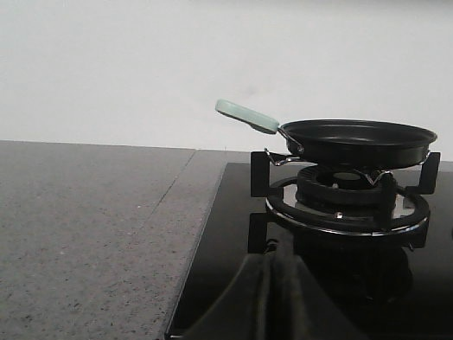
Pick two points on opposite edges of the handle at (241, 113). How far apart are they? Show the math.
Physical span ≈ 5.9 cm
Opposite edges: (216, 103), (277, 129)
Span in the image = √((277 − 216)² + (129 − 103)²) = 66 px
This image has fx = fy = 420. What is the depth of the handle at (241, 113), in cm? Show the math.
Depth = focal length × physical span / span in the image = 420 × 5.9 / 66 = 37.5 cm
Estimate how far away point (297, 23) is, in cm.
66.5
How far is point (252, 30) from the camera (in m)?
0.67
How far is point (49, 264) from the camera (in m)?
0.33
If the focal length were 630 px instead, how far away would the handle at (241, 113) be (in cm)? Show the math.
Depth = focal length × physical span / span in the image = 630 × 5.9 / 66 = 56.3 cm
